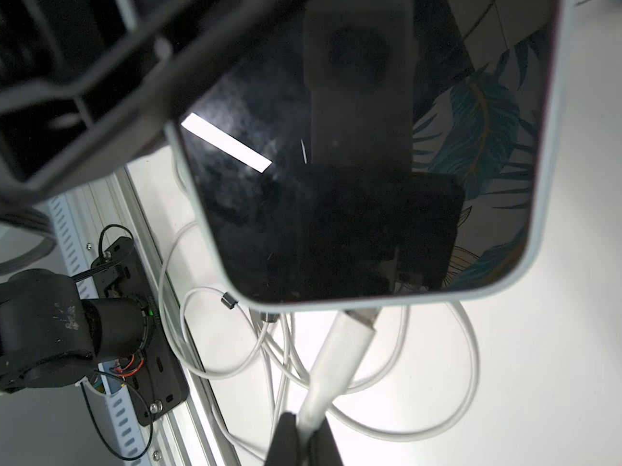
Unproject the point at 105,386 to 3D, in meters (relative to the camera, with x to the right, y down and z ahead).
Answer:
(-0.251, 0.175, 0.381)

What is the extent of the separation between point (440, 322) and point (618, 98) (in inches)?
7.63

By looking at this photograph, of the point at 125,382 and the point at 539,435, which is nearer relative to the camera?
the point at 539,435

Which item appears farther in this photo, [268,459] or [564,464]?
[564,464]

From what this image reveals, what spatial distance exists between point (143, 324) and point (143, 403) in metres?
0.080

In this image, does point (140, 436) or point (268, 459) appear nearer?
point (268, 459)

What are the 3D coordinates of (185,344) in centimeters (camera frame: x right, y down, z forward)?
(-14.0, 11.6, 35.1)

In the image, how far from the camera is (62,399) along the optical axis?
0.405 meters

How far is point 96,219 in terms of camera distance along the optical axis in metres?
0.422

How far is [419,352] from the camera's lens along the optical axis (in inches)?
10.35

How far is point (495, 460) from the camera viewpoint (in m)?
0.235

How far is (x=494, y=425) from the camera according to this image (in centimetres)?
23.8

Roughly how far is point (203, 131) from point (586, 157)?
28.4 centimetres

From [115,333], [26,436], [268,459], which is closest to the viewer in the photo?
[268,459]

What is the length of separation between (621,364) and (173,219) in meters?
0.413

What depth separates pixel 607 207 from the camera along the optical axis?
23.2 cm

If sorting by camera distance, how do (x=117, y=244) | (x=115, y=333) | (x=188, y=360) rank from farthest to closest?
(x=117, y=244) → (x=188, y=360) → (x=115, y=333)

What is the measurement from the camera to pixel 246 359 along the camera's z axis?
32.0 cm

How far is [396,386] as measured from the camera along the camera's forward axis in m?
0.266

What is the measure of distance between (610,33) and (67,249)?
1.987 feet

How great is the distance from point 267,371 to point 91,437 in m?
0.263

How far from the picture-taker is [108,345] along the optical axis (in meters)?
0.311

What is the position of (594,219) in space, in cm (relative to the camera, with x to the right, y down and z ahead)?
(19.8, -0.9, 23.4)
